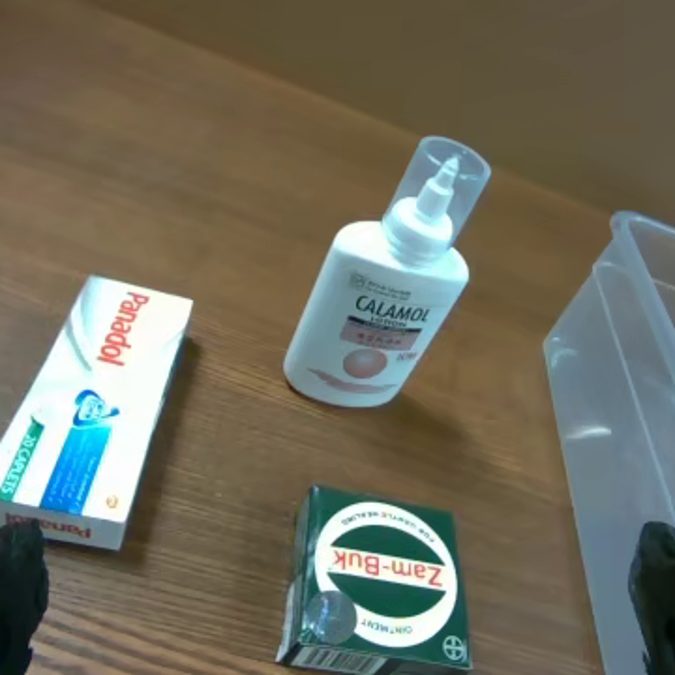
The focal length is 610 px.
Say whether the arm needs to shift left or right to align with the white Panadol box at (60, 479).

left

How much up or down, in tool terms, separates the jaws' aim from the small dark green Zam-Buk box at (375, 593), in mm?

down by 107

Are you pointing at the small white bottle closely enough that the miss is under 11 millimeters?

No.

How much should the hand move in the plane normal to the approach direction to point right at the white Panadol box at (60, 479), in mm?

left by 99, down by 66

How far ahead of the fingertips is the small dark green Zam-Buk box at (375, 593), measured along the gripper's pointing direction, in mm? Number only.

86

